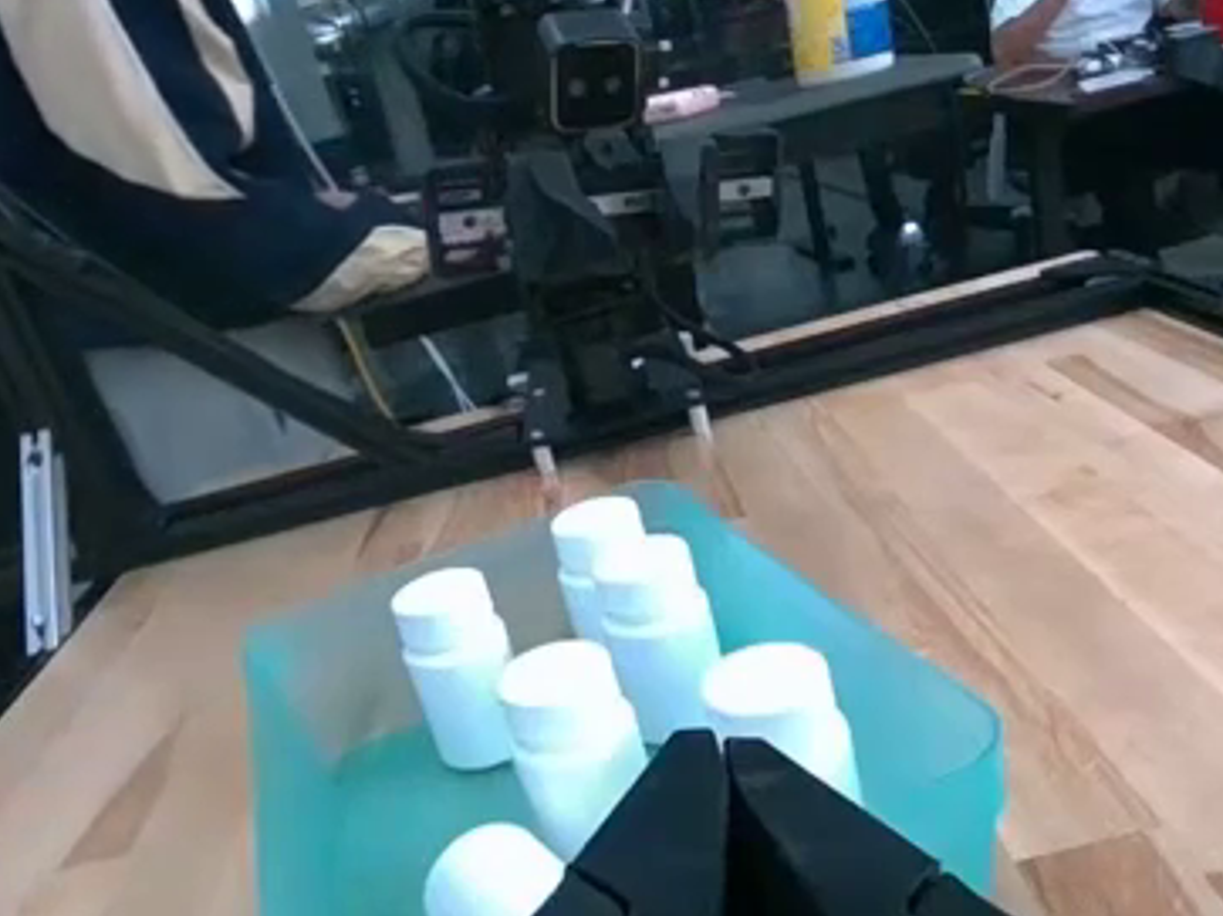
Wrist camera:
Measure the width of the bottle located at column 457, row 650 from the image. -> 0.038 meters
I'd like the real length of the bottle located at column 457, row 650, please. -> 0.078 meters
